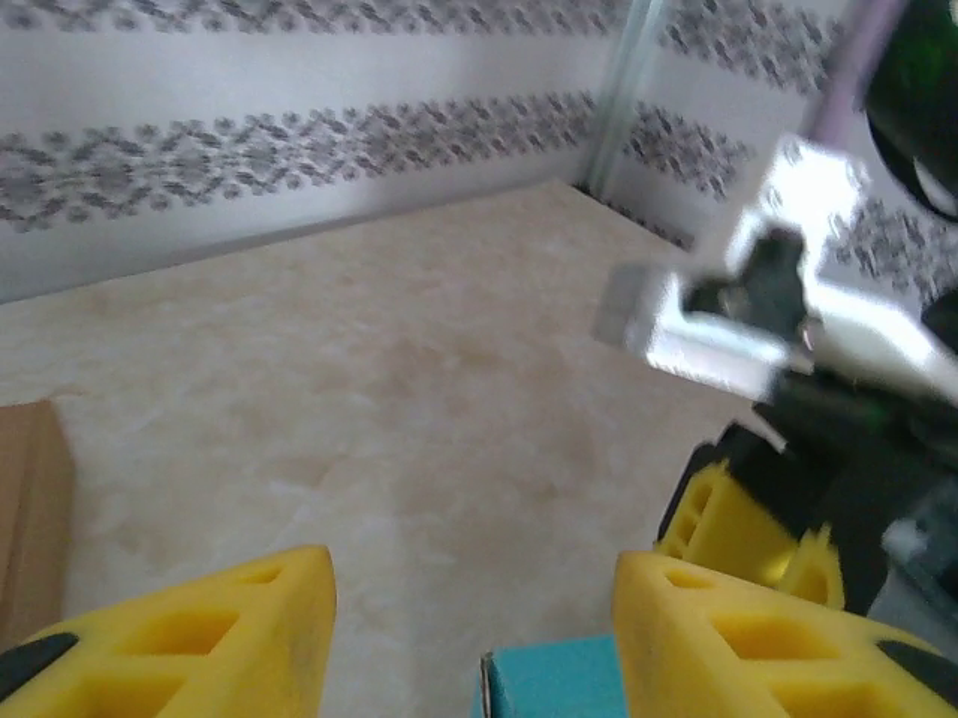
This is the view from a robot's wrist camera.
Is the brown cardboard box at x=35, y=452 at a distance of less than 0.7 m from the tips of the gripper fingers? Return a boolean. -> True
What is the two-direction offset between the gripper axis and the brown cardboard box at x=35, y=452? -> 0.204 m to the left, 0.084 m down
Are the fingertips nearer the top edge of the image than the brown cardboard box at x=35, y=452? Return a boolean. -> False
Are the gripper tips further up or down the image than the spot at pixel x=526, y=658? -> Up
